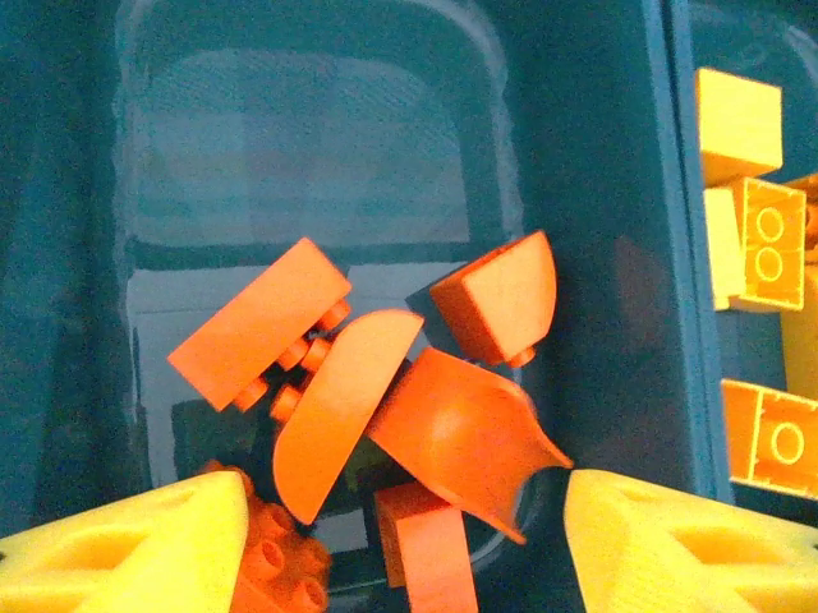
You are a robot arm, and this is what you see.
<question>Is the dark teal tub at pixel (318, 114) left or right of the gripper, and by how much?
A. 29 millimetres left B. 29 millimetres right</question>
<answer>A</answer>
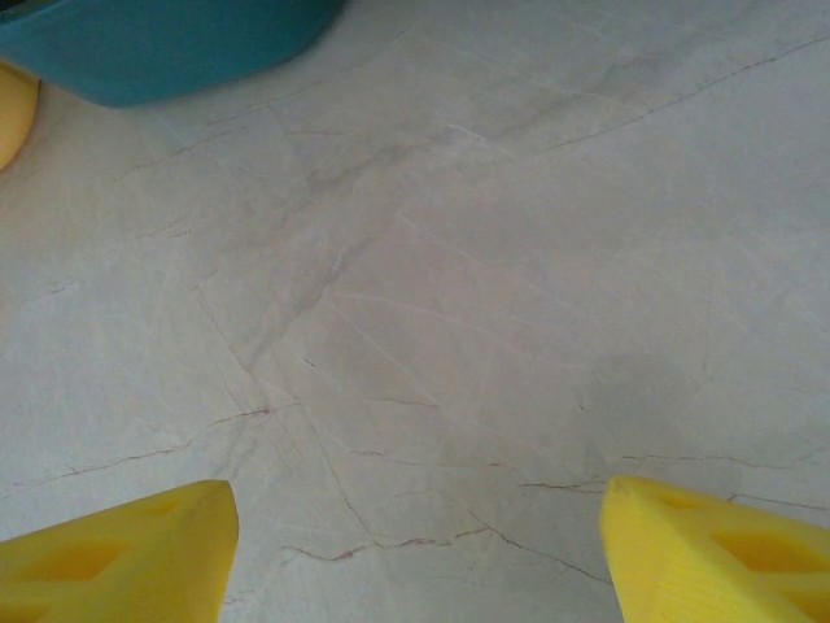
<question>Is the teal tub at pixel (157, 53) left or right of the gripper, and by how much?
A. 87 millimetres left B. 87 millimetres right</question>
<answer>A</answer>
